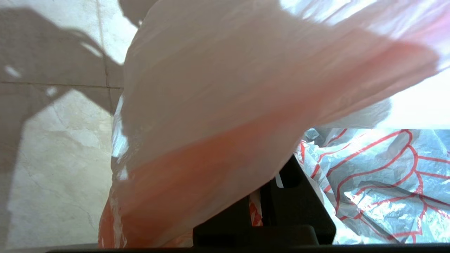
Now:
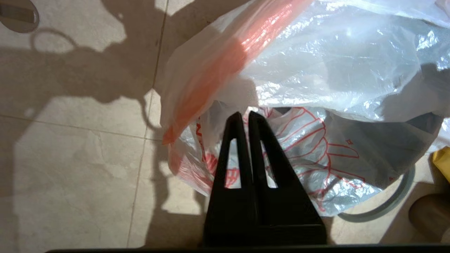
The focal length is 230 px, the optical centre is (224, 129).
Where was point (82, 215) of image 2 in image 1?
[61, 197]
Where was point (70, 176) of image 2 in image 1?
[28, 151]
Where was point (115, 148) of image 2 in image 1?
[73, 107]
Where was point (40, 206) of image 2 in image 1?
[5, 191]
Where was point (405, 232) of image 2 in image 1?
out of view
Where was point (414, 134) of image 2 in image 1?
out of view
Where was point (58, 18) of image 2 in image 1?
out of view
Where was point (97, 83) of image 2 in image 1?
[13, 9]
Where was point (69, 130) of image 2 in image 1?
[1, 89]
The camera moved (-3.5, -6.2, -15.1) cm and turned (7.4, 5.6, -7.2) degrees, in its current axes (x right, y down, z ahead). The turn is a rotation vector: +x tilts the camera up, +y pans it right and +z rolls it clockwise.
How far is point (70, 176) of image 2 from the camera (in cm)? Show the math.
In image 1: (28, 151)
Lens distortion: small
Corrected for the turn = (28, 151) rotated by (-7.4, -5.6, 7.2) degrees = (-21, 156)
Disparity in x = -21 - 70 = -91 px
Pixels from centre = -21 - 224 = -245 px
Depth = (focal length * move right - pixels from centre * move ahead) / disparity = (230 * (-3.5) - (-245) * (-15.1)) / (-91) = (-805 - 3699.5) / (-91) = -4504.5 / (-91) = 49.5 cm
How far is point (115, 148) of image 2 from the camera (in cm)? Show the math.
In image 1: (73, 107)
Lens distortion: small
Corrected for the turn = (73, 107) rotated by (-7.4, -5.6, 7.2) degrees = (43, 115)
Disparity in x = 43 - 115 = -72 px
Pixels from centre = 43 - 224 = -181 px
Depth = (focal length * move right - pixels from centre * move ahead) / disparity = (230 * (-3.5) - (-181) * (-15.1)) / (-72) = (-805 - 2733.1) / (-72) = -3538.1 / (-72) = 49.1 cm
